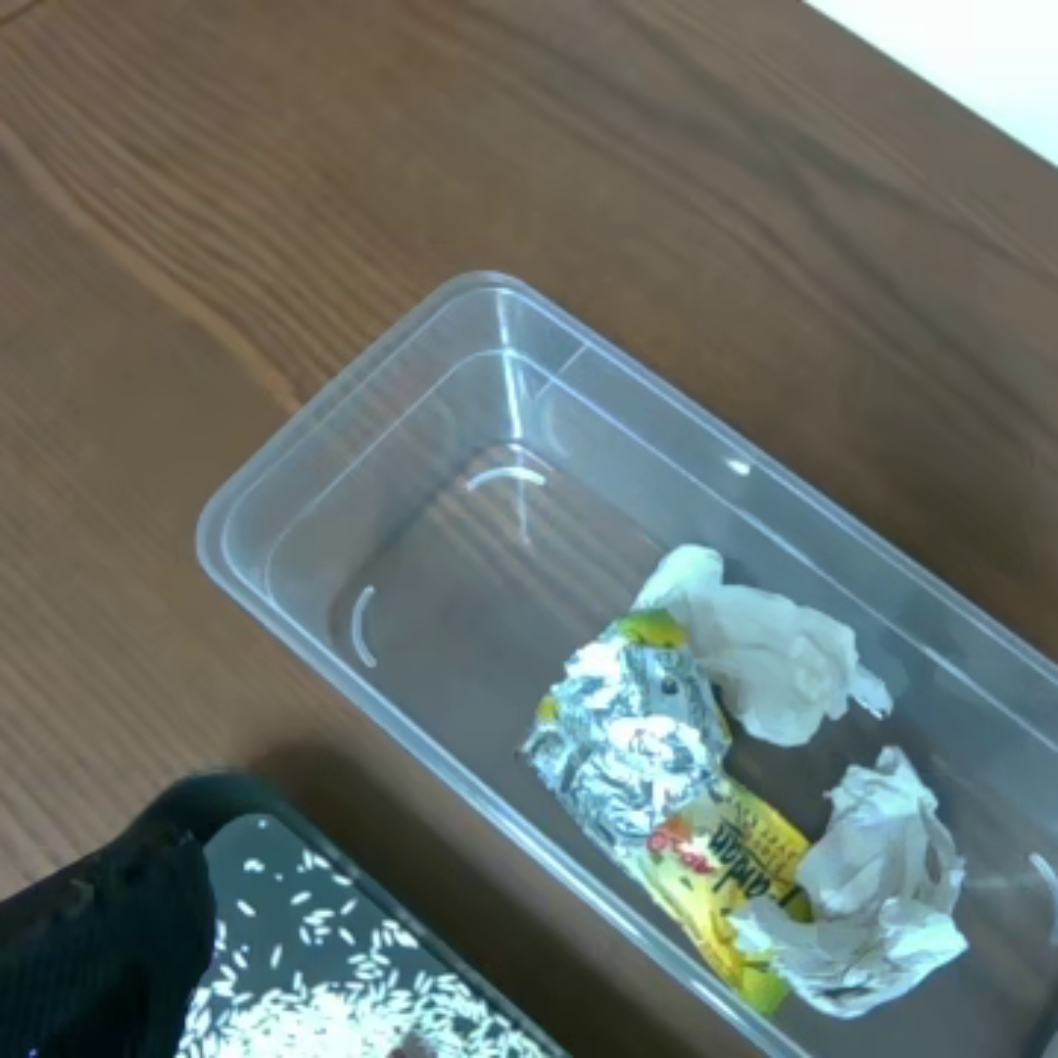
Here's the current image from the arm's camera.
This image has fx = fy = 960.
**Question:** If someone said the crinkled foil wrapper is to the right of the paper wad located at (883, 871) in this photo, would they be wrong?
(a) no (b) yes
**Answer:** b

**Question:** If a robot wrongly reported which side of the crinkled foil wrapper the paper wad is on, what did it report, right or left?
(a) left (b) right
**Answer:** a

